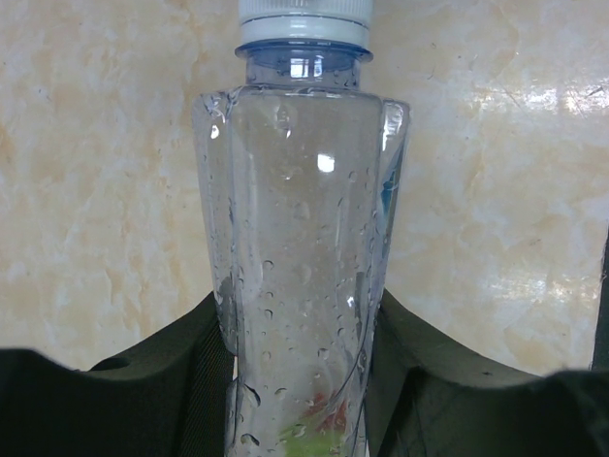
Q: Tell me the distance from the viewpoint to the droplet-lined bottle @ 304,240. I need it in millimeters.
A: around 85 mm
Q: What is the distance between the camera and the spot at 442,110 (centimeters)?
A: around 23.6 cm
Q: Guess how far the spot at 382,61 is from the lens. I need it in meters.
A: around 0.249 m
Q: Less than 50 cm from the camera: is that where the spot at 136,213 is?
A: yes
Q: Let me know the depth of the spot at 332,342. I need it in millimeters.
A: around 90 mm
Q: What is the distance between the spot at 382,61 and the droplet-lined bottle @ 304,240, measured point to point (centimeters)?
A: around 19.8 cm
